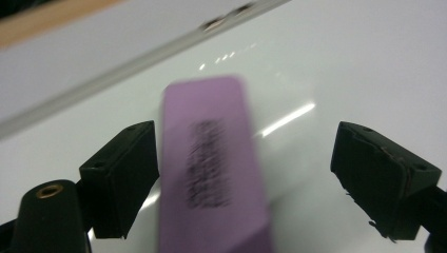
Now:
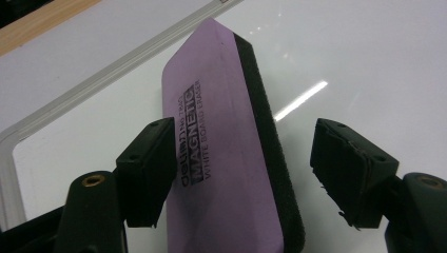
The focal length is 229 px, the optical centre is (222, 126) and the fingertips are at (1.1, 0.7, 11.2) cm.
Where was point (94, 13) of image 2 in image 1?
[85, 25]
